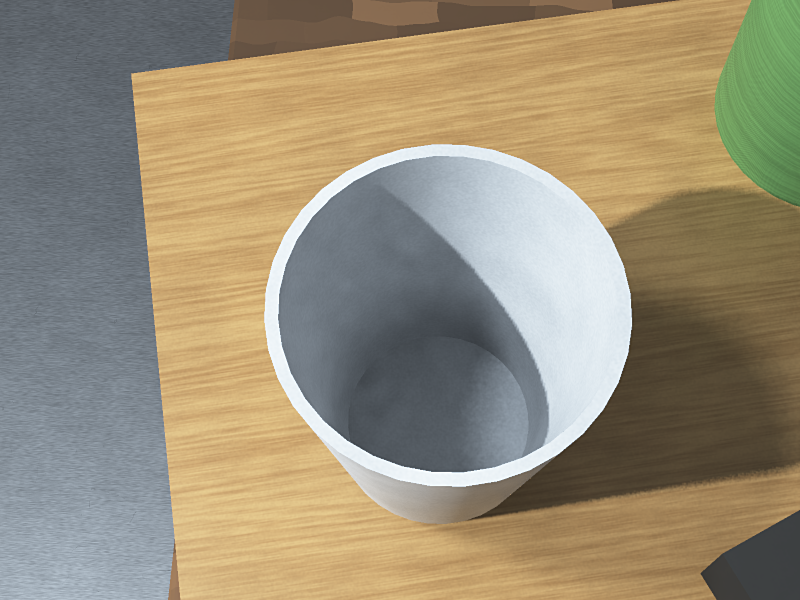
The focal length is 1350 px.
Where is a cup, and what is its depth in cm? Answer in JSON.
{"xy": [447, 325], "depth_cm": 38.0}
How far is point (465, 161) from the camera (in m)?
0.31
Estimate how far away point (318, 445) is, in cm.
37.8
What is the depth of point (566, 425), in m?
0.30
